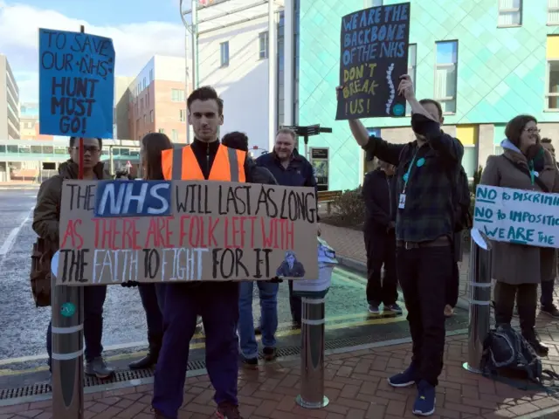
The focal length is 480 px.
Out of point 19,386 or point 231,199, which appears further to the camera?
point 19,386

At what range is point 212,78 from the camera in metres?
32.0

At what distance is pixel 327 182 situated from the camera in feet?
69.7

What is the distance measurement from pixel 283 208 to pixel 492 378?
91.7 inches

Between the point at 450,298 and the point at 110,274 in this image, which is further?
the point at 450,298

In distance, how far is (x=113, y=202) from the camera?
278 centimetres

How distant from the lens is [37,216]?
3447mm

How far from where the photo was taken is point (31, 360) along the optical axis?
4355 mm

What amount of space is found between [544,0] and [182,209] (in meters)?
19.5

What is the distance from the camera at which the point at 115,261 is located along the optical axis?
106 inches

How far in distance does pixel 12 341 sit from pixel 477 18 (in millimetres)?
18720

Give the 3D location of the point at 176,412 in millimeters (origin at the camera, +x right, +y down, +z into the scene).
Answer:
(-615, 1217, 2881)

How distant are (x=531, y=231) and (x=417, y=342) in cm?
151

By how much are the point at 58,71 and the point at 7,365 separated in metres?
2.61

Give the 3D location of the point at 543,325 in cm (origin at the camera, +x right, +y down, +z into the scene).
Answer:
(287, 126, 522)

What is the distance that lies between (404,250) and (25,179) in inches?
2716

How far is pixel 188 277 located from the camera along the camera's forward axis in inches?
107

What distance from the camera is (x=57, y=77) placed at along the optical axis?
357 centimetres

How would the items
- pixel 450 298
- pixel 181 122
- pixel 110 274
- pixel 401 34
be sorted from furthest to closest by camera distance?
pixel 181 122 → pixel 450 298 → pixel 401 34 → pixel 110 274

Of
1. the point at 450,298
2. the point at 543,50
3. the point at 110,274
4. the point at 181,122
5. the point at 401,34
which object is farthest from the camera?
the point at 181,122

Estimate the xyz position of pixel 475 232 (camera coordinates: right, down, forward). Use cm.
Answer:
(167, 20, 410)

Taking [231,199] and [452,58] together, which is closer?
[231,199]

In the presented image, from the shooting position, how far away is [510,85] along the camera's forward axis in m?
18.0
